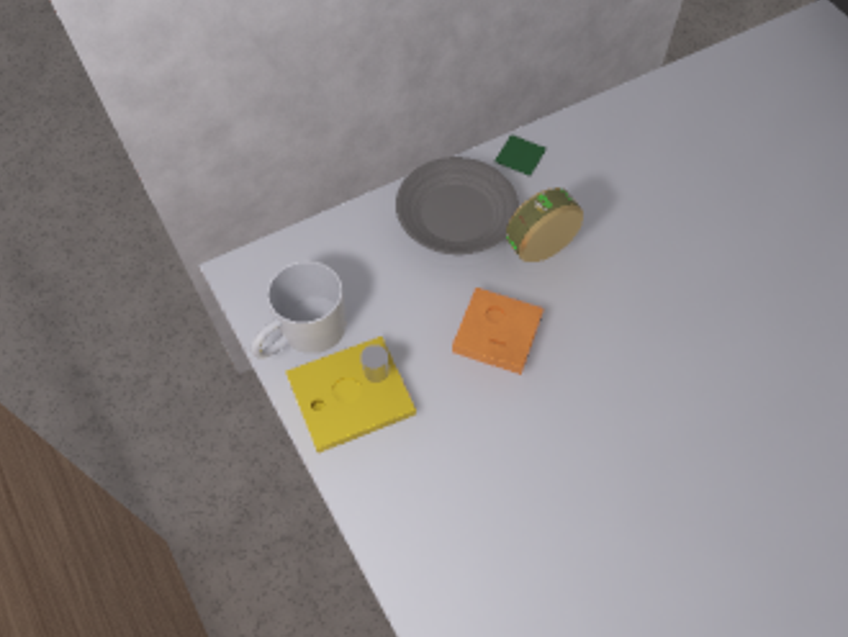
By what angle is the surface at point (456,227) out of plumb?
about 88 degrees
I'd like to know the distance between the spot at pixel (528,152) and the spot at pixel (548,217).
about 0.18 m
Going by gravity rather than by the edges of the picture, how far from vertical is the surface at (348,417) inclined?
about 89 degrees
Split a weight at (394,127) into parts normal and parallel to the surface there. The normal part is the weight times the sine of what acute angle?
about 0 degrees
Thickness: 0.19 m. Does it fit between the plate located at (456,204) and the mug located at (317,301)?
nope
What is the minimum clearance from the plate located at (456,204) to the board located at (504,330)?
about 0.04 m
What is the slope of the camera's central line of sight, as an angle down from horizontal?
about 59 degrees
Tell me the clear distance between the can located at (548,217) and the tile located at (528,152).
about 0.08 m
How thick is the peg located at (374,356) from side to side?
about 0.03 m
